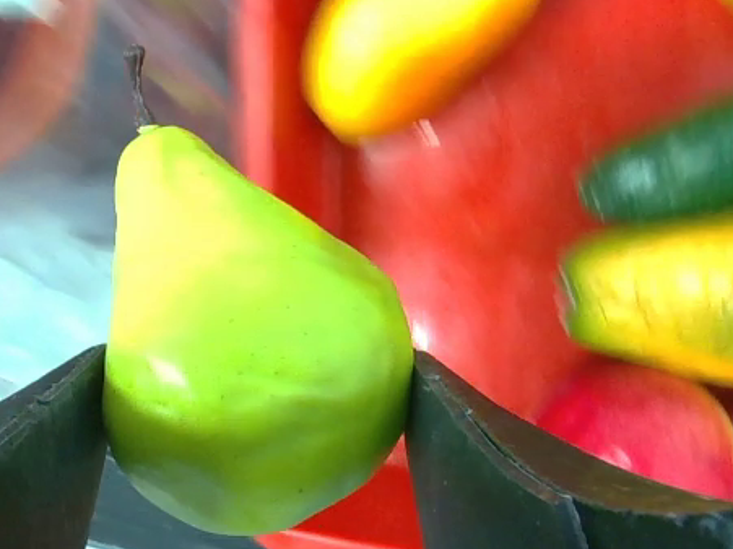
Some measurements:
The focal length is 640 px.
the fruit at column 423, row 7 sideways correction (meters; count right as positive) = +0.060
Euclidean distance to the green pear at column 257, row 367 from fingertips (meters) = 0.034
